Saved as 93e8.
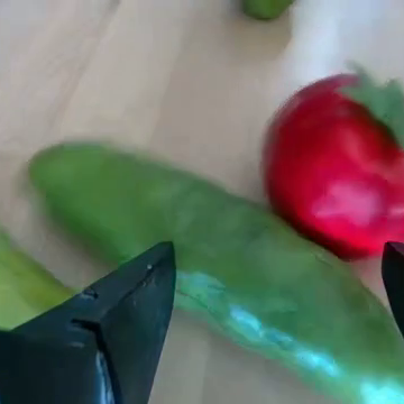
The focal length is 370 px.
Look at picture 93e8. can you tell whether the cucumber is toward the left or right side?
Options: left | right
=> right
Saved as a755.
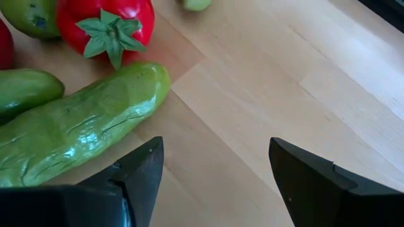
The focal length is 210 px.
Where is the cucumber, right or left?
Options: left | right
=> left
